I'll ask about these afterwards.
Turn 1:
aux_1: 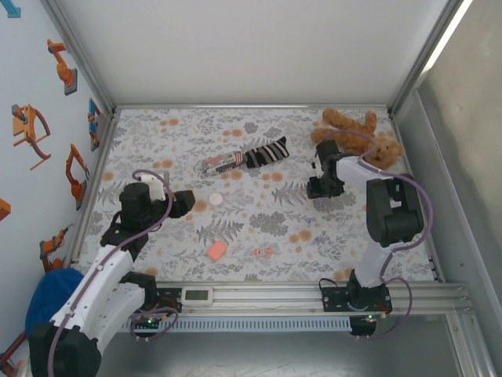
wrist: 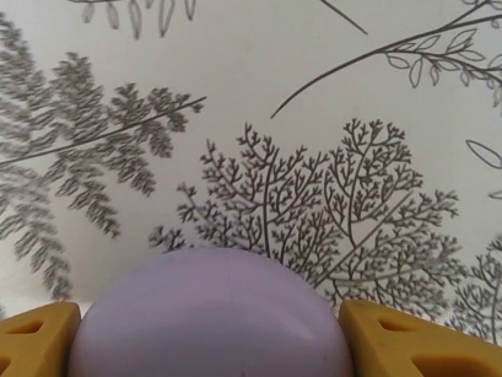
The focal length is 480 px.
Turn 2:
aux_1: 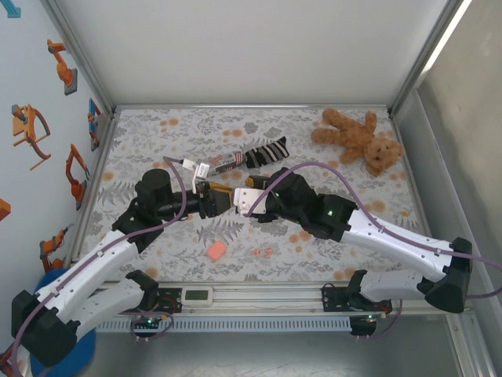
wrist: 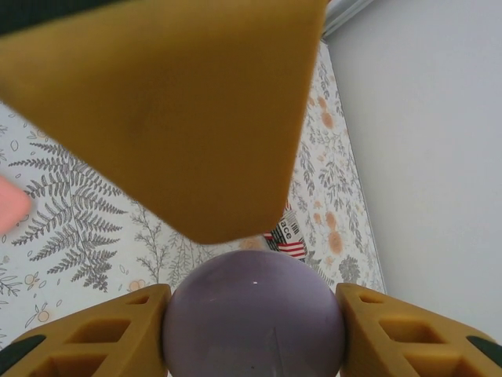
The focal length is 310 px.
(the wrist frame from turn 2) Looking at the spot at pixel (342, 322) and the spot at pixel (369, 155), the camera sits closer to the spot at pixel (342, 322).
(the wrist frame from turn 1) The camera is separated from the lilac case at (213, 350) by 7.4 centimetres.
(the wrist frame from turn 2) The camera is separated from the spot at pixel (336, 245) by 55.3 centimetres.
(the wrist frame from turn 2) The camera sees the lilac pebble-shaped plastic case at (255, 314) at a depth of 7.2 centimetres.
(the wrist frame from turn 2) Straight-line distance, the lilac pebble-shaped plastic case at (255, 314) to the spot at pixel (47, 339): 4.4 centimetres.
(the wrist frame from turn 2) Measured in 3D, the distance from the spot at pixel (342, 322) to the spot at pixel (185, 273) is 30.4 centimetres.
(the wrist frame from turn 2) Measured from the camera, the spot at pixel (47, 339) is 6.3 centimetres away.
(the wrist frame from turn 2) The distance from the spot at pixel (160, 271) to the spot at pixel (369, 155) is 55.9 centimetres.
